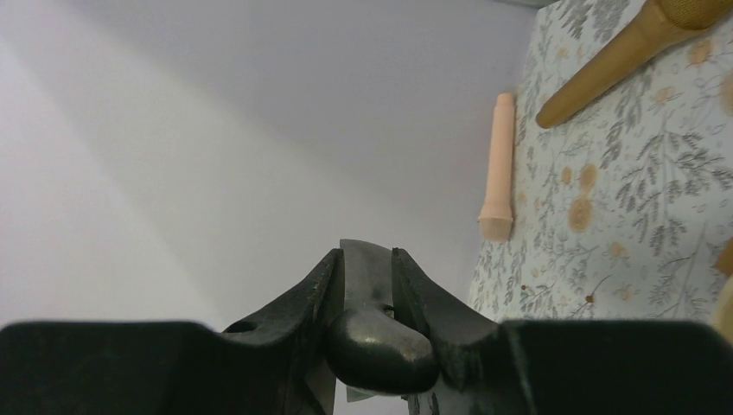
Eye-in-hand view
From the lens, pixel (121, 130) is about 59.8 centimetres away.
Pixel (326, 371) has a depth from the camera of 9.5 centimetres.
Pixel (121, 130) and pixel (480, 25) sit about 59.6 centimetres from each other.
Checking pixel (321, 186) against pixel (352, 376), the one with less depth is pixel (352, 376).
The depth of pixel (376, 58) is 58.8 centimetres.
